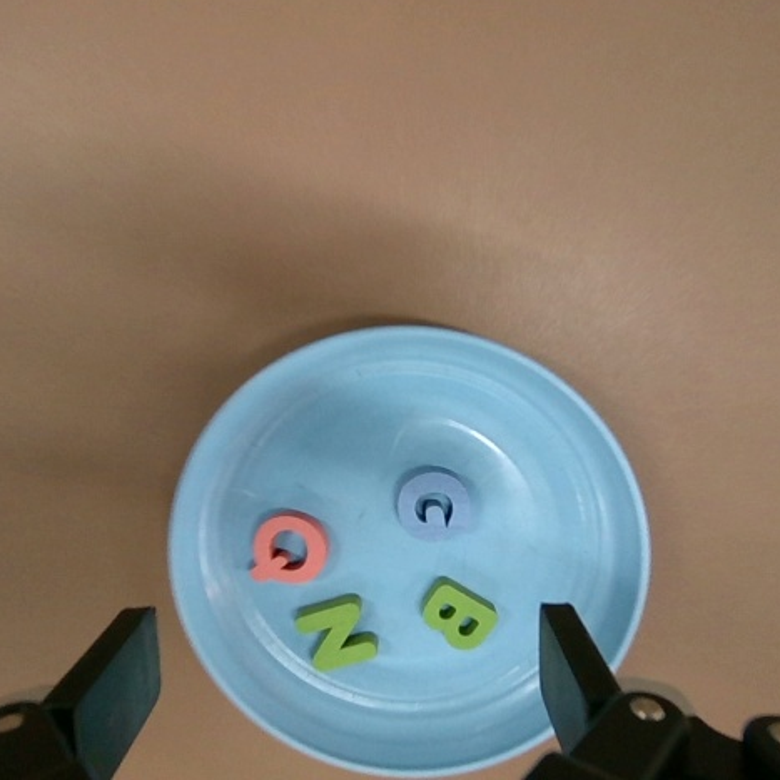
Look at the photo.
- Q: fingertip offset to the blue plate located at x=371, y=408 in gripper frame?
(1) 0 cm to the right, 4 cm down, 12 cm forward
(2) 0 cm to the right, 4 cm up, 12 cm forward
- 2
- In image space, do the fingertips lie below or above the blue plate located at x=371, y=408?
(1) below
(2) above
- 1
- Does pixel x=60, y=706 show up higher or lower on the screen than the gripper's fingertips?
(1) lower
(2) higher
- 1
